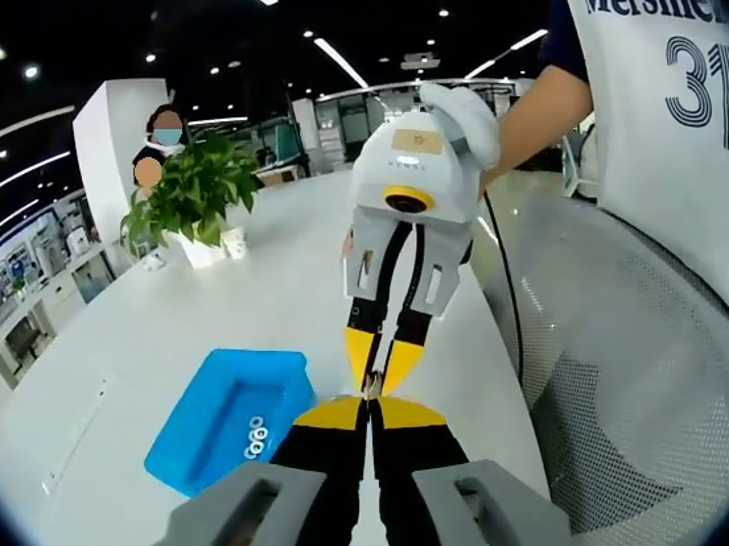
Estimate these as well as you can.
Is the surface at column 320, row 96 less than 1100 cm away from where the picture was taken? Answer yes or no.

yes

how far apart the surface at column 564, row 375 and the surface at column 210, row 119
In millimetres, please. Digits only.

5632

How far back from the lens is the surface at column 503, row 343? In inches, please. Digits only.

11.0

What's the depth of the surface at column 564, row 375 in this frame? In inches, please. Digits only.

8.5

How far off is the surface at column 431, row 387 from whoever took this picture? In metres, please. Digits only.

0.254

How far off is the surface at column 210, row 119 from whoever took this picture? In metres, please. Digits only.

3.958

